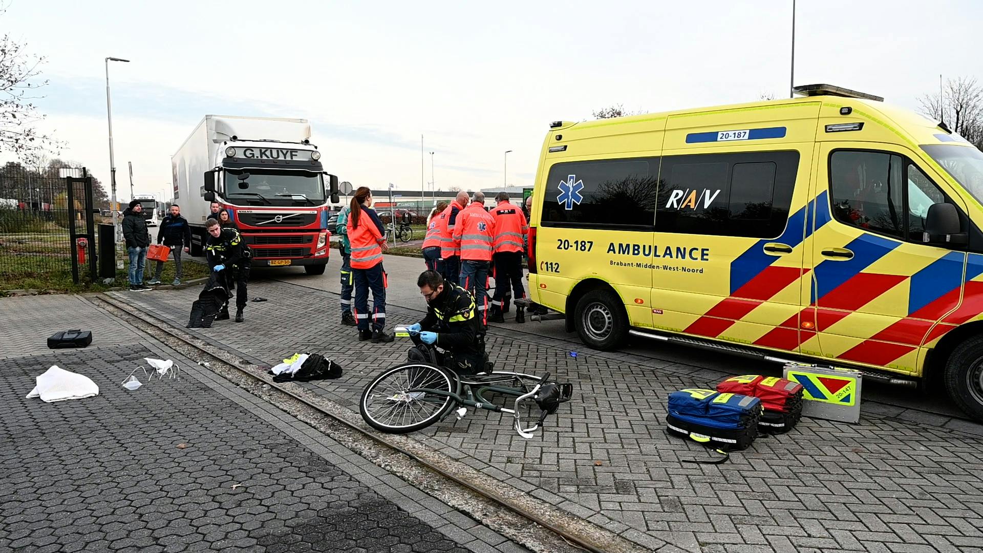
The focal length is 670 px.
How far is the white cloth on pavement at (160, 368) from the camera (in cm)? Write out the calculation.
Edge pixels: (144, 359), (173, 362)
Actual size ≈ 33.0 cm
Size in pixels = √((173 − 144)² + (362 − 359)²) = 29 px
Depth = focal length × actual size ÷ size in pixels = 670 × 33.0 ÷ 29 = 762.4 cm
